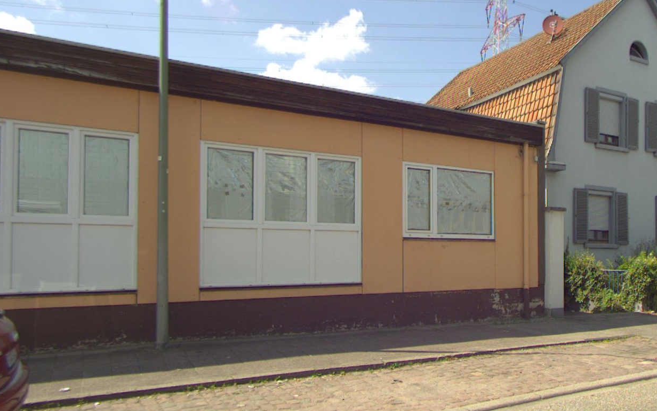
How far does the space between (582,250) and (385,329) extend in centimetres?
824

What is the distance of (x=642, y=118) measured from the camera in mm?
17025

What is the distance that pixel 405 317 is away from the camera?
9611mm

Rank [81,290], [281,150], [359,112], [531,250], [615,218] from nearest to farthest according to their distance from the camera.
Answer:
[81,290], [281,150], [359,112], [531,250], [615,218]

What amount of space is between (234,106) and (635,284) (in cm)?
1039

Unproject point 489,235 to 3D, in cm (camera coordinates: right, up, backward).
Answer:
(334, -59, -1059)

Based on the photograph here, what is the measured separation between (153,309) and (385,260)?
13.1 feet

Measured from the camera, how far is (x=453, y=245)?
10172mm

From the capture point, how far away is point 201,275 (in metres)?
8.29

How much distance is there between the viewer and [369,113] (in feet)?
31.3

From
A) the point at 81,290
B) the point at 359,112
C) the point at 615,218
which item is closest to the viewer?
the point at 81,290

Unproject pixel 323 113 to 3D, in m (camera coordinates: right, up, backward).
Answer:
(-0.06, 1.52, -9.23)

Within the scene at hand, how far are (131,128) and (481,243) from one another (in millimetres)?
6641

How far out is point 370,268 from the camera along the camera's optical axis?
939cm

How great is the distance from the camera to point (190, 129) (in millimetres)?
8327

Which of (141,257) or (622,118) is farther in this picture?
(622,118)

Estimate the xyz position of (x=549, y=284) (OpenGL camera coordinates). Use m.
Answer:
(4.87, -1.65, -11.00)

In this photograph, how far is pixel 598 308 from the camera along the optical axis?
1153cm

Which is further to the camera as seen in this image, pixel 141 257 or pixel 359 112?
pixel 359 112

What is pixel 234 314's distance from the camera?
331 inches

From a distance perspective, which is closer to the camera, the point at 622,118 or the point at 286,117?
the point at 286,117

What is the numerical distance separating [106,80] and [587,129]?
13665mm

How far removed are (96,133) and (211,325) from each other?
311 centimetres
